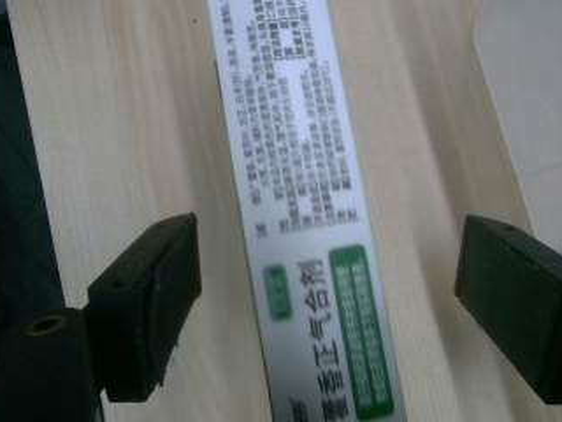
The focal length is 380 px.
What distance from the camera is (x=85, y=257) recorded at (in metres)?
0.178

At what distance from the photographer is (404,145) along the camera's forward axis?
18.0 centimetres

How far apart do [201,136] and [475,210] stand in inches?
5.27

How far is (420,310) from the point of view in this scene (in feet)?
0.574

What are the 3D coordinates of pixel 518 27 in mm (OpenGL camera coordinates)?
(111, 85, -173)

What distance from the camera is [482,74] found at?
181 millimetres

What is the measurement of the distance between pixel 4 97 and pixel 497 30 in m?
0.306

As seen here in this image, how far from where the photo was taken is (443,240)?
0.579ft

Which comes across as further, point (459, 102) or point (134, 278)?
point (459, 102)

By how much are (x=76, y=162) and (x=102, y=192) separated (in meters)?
0.019

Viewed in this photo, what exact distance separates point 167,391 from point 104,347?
0.375 feet

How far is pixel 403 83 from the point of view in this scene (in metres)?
0.182

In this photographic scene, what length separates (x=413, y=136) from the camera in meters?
0.180

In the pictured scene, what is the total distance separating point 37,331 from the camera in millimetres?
69

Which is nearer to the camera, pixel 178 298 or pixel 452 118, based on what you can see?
pixel 178 298

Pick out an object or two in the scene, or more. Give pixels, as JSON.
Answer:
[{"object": "green-and-white cardboard box", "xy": [308, 218]}]

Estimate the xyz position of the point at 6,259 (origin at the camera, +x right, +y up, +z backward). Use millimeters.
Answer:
(-167, -29, -236)

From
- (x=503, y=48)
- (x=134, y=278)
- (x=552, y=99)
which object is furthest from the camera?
(x=503, y=48)
